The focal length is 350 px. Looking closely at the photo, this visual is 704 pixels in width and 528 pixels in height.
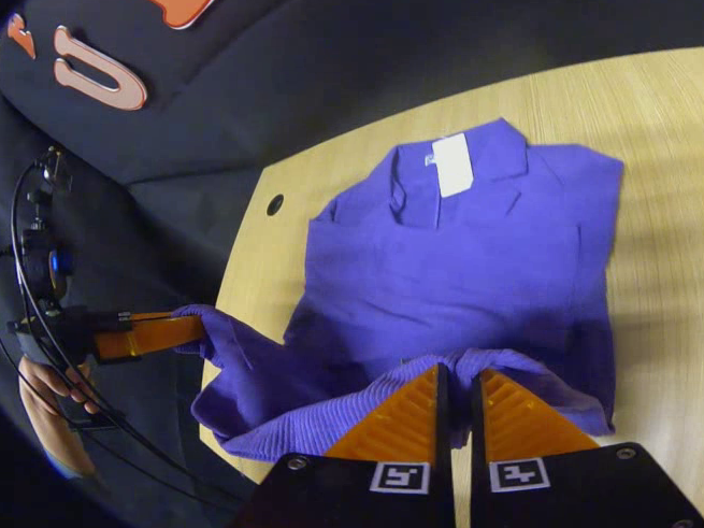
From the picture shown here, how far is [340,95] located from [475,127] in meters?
0.22

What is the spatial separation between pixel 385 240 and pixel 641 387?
33.2 cm

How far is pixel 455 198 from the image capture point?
0.38m

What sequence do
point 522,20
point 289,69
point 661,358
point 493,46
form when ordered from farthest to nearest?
1. point 289,69
2. point 493,46
3. point 522,20
4. point 661,358

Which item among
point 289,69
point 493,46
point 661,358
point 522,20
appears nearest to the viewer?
point 661,358

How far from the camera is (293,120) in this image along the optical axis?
0.56 meters

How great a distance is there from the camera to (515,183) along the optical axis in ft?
1.09

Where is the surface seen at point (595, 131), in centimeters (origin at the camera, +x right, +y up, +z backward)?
(27.3, 17.2, -29.6)

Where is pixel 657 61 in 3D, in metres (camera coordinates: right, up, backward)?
(0.373, 0.295, -0.236)

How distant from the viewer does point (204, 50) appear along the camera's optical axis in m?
0.36

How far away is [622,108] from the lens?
275 mm

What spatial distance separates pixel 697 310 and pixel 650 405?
0.10m

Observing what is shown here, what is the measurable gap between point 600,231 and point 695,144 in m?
0.17

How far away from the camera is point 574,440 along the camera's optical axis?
7.5 centimetres

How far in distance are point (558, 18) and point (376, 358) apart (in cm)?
48.7

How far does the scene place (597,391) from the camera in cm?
20.3

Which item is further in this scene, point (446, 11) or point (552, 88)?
point (552, 88)

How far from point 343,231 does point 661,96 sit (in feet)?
1.54

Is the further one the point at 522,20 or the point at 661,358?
the point at 522,20

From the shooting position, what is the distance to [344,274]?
0.45 meters

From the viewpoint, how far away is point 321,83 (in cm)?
44.3

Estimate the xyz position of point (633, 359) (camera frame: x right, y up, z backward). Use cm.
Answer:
(22.7, -10.3, -21.0)

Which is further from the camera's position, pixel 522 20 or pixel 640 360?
pixel 522 20
